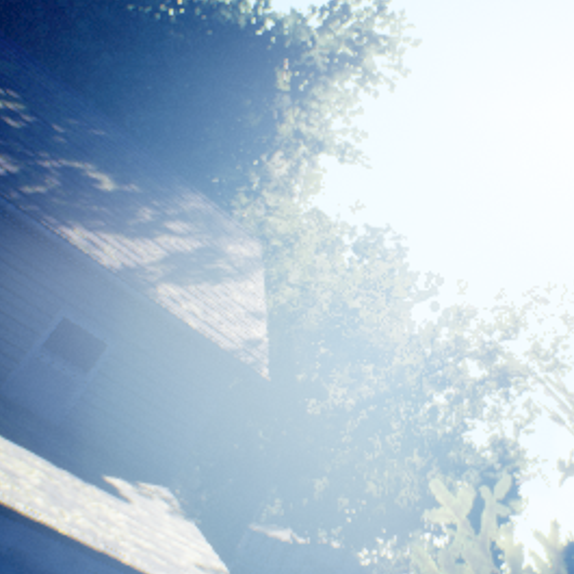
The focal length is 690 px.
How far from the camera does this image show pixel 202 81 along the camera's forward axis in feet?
79.3

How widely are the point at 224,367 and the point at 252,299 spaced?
9.39ft

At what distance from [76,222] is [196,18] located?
22.8 meters

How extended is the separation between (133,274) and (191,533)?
15.4 ft

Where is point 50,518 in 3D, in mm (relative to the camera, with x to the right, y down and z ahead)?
(-2101, 2143, 6883)

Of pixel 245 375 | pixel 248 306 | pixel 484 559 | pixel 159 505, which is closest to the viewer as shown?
pixel 484 559

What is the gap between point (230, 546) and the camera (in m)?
20.6

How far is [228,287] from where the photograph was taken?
15.3 meters

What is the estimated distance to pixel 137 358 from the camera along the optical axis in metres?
12.5

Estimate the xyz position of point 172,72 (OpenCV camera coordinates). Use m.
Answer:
(-3.67, -7.24, 24.62)

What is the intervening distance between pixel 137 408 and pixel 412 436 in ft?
32.0

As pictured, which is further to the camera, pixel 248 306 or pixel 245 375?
pixel 248 306

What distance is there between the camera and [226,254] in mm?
16742

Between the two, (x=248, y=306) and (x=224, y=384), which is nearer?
(x=224, y=384)

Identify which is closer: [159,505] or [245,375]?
[159,505]

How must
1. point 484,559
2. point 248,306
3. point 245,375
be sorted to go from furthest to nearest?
point 248,306 → point 245,375 → point 484,559

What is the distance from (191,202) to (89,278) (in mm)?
5942

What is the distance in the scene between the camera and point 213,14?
106 feet

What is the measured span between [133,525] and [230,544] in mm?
13011

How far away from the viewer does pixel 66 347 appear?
19.8 m

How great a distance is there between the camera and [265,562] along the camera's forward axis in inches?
2650

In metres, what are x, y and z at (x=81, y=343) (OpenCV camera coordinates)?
(-4.82, 1.39, 18.09)

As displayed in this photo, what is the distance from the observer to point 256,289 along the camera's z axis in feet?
53.9
